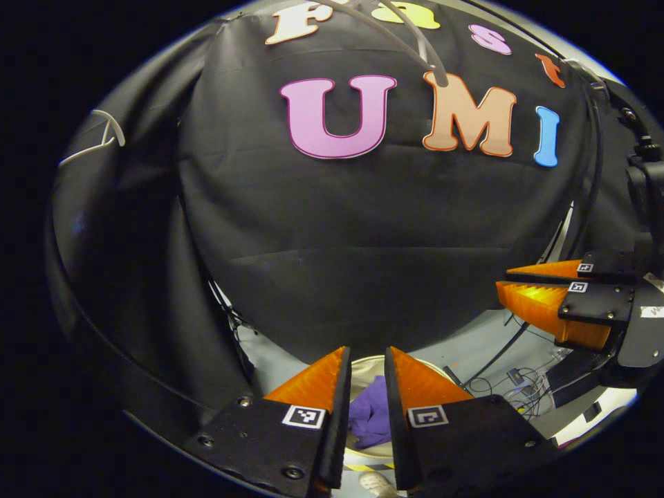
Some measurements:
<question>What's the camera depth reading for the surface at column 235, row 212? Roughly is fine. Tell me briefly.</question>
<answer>Depth: 560 mm.</answer>
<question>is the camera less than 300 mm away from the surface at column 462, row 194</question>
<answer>Nope.</answer>
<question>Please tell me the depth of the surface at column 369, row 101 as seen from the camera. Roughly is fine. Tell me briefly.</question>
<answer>Its depth is about 416 mm.</answer>
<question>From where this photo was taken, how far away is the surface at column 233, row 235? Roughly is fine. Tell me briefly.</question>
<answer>Looks like 586 mm.</answer>
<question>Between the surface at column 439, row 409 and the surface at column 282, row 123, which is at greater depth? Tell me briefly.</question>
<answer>The surface at column 282, row 123 is deeper.</answer>
